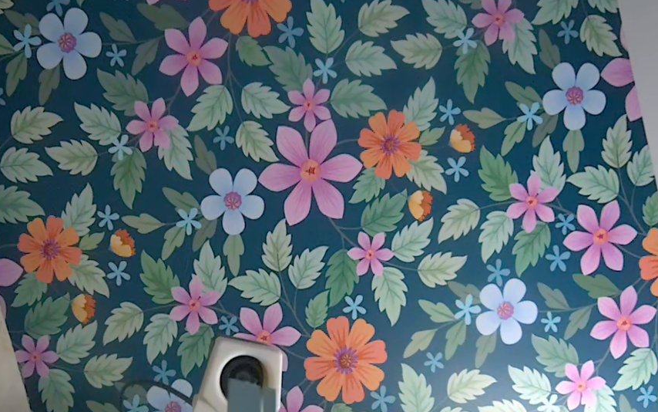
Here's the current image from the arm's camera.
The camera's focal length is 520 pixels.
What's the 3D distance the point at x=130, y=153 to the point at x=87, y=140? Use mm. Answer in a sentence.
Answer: I get 63 mm.
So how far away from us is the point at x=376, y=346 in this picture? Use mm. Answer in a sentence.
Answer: The camera is 764 mm from the point at x=376, y=346.
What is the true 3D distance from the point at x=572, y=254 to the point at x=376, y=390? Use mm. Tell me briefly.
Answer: Around 345 mm.
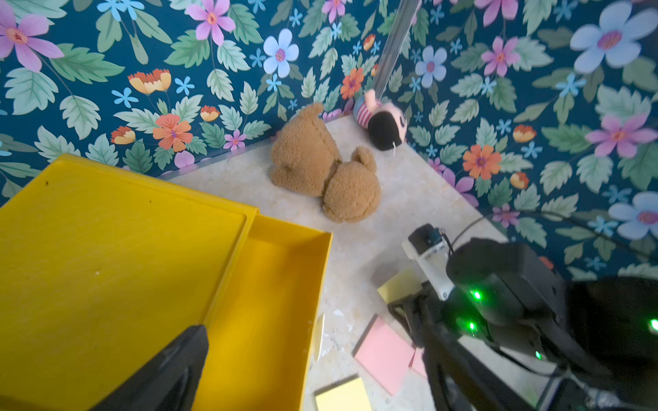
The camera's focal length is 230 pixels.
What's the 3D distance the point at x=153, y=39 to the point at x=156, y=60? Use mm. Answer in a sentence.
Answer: I get 28 mm.
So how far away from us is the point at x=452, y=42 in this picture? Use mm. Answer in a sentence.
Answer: The camera is 553 mm from the point at x=452, y=42.
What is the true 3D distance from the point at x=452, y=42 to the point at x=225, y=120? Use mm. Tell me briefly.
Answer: Around 569 mm.
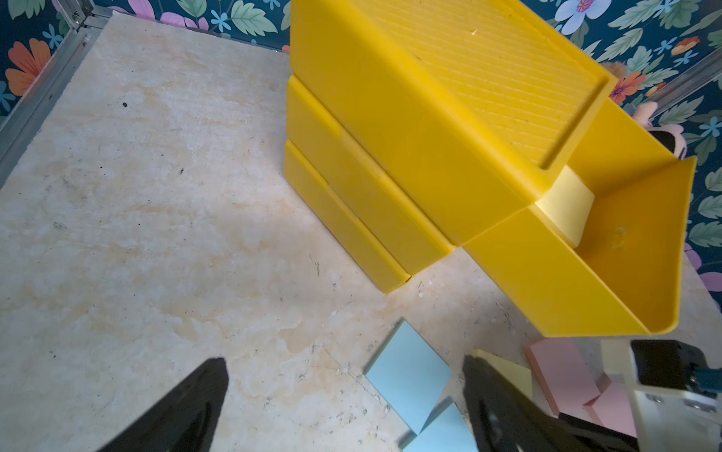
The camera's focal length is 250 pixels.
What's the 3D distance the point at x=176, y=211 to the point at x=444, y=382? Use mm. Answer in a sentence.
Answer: I get 366 mm.
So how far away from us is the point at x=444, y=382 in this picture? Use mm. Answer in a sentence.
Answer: The camera is 289 mm from the point at x=444, y=382.
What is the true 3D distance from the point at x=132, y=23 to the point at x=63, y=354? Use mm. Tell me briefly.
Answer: Around 462 mm.
